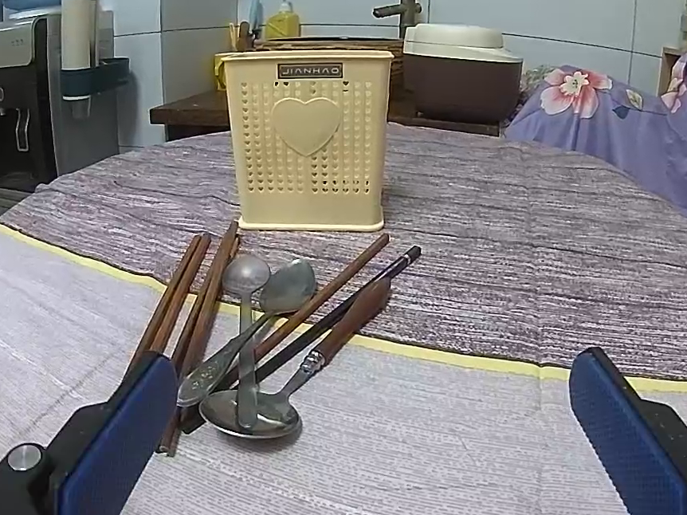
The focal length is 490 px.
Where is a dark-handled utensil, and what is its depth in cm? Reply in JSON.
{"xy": [344, 330], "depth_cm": 28.9}
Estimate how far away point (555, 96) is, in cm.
88.1
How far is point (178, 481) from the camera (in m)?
0.18
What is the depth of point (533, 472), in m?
0.19
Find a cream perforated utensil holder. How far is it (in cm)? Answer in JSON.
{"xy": [310, 143], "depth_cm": 40.7}
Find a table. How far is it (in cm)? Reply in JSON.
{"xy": [452, 497], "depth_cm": 18.2}
